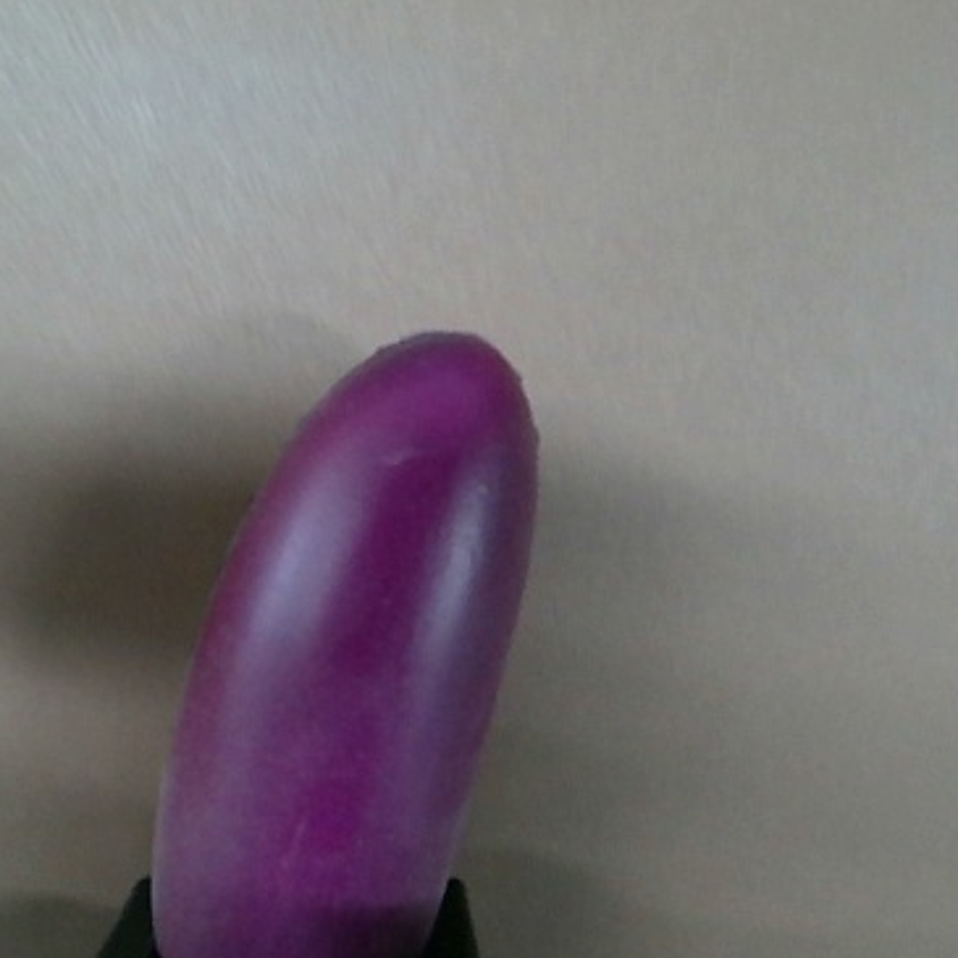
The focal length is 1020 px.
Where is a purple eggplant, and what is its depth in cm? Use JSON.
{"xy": [360, 623], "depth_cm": 10.7}
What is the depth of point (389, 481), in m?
0.105
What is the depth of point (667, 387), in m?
0.153
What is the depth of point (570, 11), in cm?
13.9
